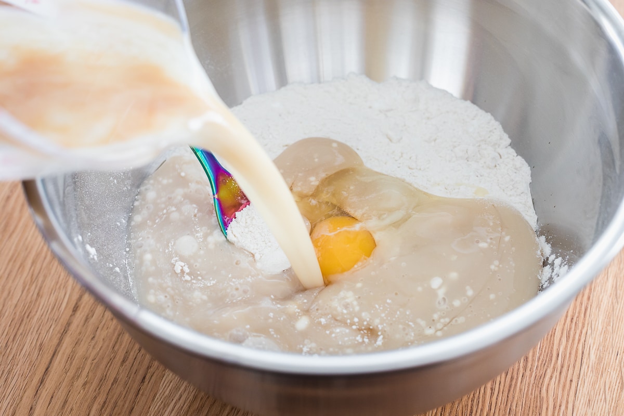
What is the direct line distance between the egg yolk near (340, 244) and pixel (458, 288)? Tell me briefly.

I'd say 7.2 cm.

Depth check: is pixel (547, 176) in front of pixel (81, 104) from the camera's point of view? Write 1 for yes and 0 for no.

0

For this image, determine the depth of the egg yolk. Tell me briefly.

That's 48.3 cm.

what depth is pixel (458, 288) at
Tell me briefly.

Approximately 45.4 cm.

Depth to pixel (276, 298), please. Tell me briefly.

46.6 cm.

